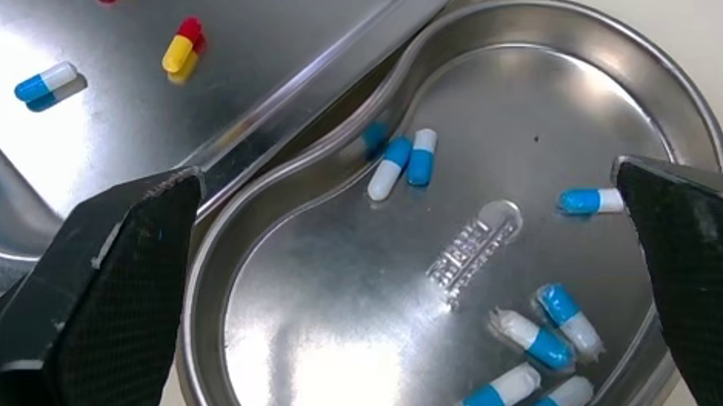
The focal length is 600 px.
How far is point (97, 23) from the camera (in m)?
0.230
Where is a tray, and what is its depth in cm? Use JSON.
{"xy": [329, 360], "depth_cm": 16.8}
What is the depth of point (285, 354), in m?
0.168
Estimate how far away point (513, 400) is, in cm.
15.8
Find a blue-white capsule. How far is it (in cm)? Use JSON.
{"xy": [399, 153], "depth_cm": 19.3}
